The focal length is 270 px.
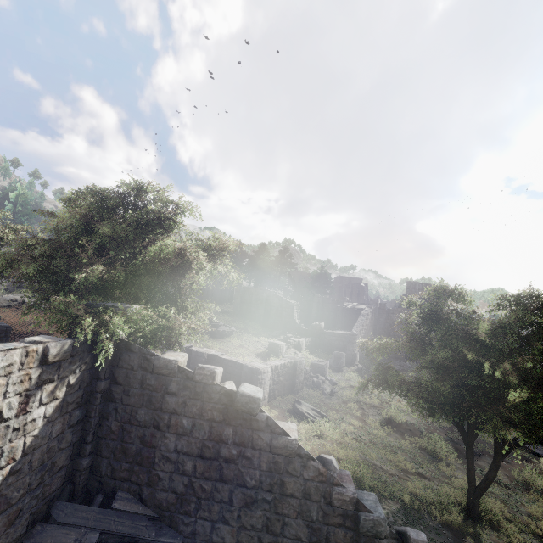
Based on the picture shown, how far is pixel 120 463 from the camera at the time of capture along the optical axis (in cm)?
736

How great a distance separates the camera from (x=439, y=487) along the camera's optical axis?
13.0m

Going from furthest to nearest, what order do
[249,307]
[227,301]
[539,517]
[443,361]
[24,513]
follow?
[227,301], [249,307], [539,517], [443,361], [24,513]

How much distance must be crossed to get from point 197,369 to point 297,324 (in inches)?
1242

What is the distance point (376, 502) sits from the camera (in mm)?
7250

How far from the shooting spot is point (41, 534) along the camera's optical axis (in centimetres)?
616

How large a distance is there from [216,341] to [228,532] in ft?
64.3

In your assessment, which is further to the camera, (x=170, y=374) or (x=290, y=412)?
(x=290, y=412)

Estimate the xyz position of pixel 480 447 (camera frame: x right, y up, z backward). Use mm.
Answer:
(12963, -10912, -16828)

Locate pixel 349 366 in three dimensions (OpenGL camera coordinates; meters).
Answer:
(9.16, -11.26, -32.03)

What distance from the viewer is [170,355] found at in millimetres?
7898

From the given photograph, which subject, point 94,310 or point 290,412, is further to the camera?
point 290,412

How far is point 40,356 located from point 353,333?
106 ft

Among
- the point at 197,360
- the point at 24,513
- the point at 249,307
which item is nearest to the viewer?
the point at 24,513

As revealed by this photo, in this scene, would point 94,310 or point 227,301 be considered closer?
point 94,310

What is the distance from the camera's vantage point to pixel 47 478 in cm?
641

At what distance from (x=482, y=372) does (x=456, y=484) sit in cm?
768

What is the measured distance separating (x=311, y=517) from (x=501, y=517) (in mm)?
10751

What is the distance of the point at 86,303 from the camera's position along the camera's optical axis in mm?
7773

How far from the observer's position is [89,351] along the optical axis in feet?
23.6

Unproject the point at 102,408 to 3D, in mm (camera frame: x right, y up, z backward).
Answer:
(-4722, -3823, -7574)

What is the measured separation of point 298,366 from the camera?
20516 mm

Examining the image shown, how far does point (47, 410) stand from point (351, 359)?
31.0 metres
